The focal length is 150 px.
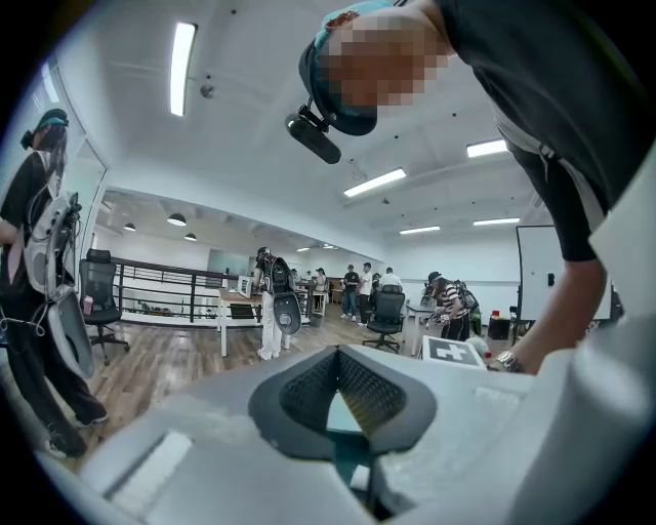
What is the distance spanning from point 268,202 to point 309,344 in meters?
2.684

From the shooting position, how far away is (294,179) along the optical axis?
3127 millimetres

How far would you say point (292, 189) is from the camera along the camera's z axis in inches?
122.77

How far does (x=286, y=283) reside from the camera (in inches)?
66.11

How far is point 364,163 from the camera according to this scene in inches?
102.20

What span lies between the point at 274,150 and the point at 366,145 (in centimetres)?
169.5

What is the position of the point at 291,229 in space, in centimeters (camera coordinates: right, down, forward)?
(-82.2, -76.7, 311.3)

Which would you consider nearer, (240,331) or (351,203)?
(240,331)

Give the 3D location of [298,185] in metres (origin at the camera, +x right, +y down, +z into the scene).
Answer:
(-0.726, -1.821, 3.203)

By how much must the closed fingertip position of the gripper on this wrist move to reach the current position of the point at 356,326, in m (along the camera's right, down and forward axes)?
(0.590, 1.396, 3.407)

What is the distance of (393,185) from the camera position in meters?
2.889

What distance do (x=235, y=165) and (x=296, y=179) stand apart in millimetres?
1322

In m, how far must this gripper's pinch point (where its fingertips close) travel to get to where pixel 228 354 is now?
2.162

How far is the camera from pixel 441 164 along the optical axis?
216.0 centimetres

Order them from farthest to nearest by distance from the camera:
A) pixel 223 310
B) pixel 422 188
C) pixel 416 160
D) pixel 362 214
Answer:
1. pixel 362 214
2. pixel 422 188
3. pixel 416 160
4. pixel 223 310

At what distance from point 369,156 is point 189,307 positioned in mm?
4068

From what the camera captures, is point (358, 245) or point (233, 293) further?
point (358, 245)

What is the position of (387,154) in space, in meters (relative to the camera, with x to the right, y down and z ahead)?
(0.999, -1.967, 2.282)

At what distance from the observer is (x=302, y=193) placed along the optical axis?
129.58 inches

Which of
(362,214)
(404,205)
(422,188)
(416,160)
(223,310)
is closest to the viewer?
(223,310)

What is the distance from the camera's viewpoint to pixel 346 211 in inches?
165.46

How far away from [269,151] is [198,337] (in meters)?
3.387

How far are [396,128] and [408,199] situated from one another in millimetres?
1834

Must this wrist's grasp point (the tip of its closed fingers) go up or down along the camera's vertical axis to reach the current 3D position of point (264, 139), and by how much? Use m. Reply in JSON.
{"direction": "up", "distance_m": 2.299}

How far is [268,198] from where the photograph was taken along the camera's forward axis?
277.9 centimetres

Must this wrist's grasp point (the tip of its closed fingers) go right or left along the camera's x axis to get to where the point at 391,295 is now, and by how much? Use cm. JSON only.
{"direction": "right", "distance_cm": 98.4}

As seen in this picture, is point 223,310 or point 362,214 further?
point 362,214
